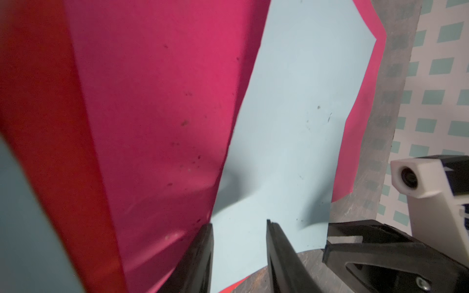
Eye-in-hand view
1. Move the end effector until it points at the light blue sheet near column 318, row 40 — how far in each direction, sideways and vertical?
Right: 5.6 cm, up: 9.6 cm.
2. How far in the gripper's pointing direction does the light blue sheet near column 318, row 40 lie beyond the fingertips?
Around 6.9 cm.
